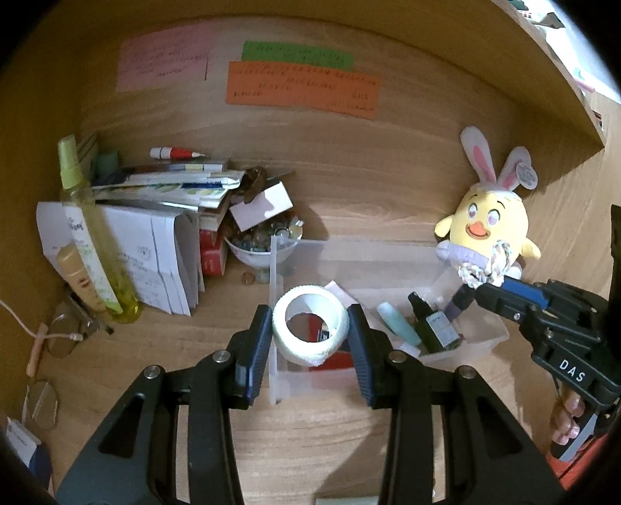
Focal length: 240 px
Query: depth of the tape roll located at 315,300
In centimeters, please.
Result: 12.6 cm
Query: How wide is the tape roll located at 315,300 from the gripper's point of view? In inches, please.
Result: 1.6 in
